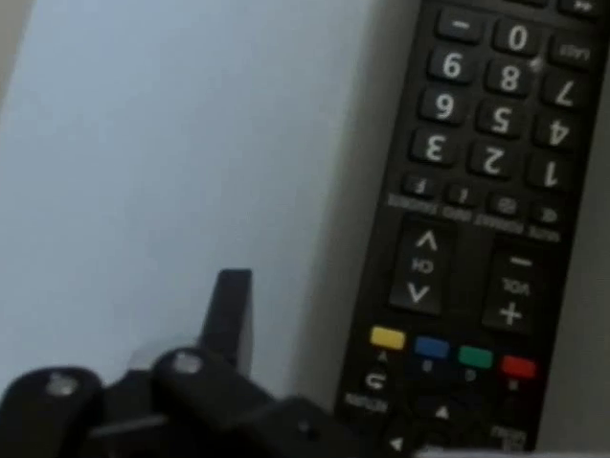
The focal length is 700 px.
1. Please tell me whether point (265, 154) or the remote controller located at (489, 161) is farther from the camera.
Point (265, 154)
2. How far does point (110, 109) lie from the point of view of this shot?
19 cm
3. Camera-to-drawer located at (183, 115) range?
20 cm
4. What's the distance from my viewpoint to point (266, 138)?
20 cm
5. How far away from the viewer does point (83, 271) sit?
19 cm
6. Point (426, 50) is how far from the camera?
17 cm
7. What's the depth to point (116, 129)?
19 cm
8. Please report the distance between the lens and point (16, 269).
19 cm
